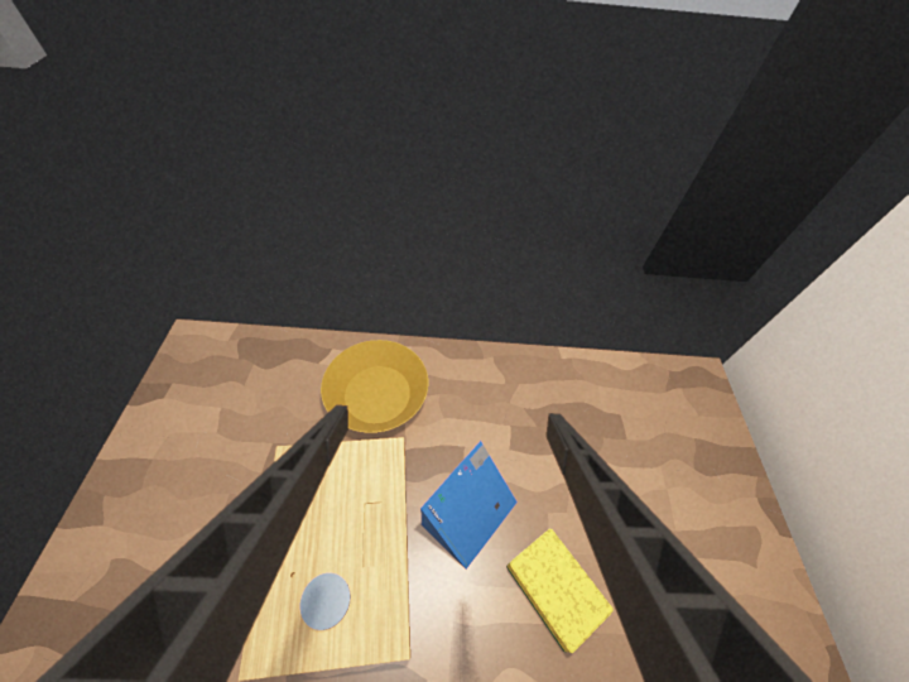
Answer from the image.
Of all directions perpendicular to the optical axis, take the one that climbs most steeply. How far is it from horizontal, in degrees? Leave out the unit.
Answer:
36
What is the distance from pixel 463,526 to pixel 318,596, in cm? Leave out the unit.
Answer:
14.1
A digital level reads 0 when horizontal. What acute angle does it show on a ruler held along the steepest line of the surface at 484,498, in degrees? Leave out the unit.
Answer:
49
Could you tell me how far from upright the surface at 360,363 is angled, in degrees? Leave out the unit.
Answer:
41
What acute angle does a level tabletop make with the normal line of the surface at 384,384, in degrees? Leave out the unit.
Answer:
90
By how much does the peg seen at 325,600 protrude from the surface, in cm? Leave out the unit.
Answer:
0.6
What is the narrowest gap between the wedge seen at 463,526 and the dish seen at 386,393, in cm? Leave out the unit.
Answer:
8.3
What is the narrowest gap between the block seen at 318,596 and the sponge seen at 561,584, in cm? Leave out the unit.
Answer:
9.8
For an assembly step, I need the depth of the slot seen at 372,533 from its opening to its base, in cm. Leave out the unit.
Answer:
0.4
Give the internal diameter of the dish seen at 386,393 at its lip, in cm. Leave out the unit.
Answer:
12.5
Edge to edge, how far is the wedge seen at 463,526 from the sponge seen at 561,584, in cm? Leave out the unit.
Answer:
2.8
